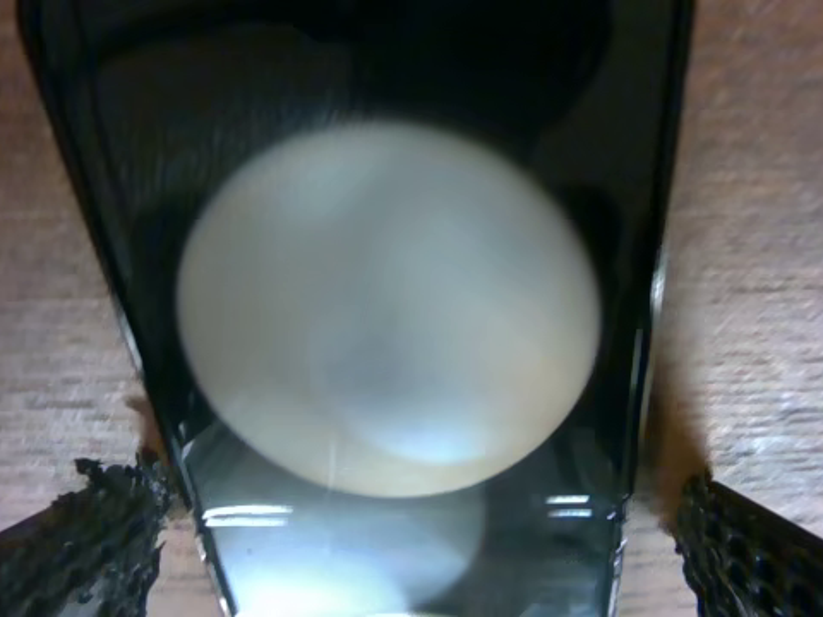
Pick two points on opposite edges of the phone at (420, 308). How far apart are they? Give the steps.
Real size: about 7.8 cm
Endpoints: (119, 308), (655, 308)
Apparent size = 655 - 119 = 536 px
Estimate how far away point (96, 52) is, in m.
0.066
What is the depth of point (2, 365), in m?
0.087
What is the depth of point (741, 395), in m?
0.087
